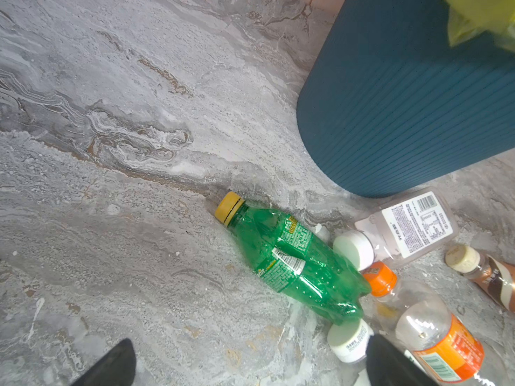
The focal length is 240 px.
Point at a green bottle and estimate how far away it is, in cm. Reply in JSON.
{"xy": [296, 264], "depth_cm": 20.6}
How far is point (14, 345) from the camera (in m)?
0.17
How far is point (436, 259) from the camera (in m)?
0.32
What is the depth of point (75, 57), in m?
0.25
